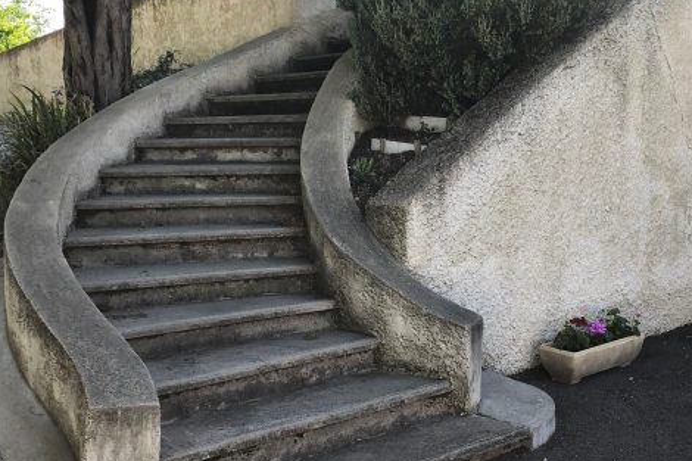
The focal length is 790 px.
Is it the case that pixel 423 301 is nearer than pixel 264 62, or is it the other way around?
pixel 423 301

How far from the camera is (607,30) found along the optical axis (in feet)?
17.0

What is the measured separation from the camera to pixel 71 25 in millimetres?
6539

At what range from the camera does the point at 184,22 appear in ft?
30.5

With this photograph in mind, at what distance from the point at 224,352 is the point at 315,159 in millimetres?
1638

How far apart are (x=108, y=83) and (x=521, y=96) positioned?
358cm

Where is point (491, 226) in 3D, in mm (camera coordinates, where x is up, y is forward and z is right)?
(27, 4792, 881)

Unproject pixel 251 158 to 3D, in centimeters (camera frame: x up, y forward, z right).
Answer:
(54, 592, -71)

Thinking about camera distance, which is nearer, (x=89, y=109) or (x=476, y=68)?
(x=476, y=68)

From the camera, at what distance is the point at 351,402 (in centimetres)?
387

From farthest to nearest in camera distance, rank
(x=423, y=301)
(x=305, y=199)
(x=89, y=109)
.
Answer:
(x=89, y=109) → (x=305, y=199) → (x=423, y=301)

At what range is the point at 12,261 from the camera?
4.04 m

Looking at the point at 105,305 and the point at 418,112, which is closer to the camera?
the point at 105,305

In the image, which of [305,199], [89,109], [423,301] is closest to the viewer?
[423,301]

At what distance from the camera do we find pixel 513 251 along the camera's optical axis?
4.92m

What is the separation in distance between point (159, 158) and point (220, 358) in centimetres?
243

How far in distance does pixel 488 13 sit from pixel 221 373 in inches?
111

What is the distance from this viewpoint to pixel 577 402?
4604mm

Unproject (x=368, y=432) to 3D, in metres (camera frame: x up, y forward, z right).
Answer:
(-0.99, 3.88, 0.11)

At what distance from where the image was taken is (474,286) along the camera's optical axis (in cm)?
479

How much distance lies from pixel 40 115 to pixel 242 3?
2.92 m

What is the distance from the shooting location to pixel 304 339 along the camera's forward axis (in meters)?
4.38

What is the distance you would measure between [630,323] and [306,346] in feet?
8.30
